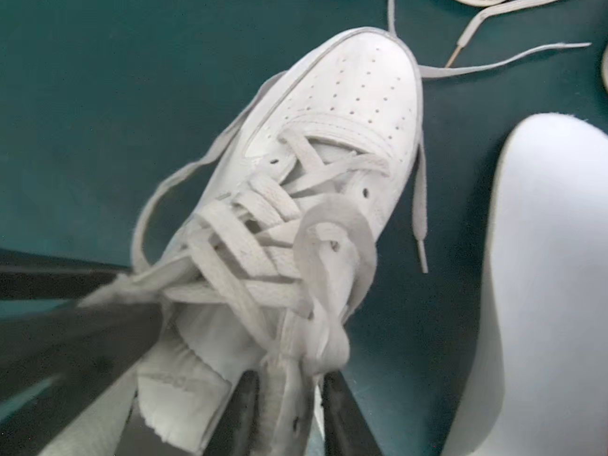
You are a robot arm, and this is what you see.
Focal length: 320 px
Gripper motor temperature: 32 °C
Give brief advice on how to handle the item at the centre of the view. Grip gently and avoid snagging the laces
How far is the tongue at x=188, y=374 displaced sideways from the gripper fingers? Just about 3.8 centimetres to the left.
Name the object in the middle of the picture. a white lace-up sneaker
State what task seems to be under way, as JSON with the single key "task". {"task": "handling the laces of a shoe"}
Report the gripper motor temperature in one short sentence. The gripper motor temperature is 32 °C.
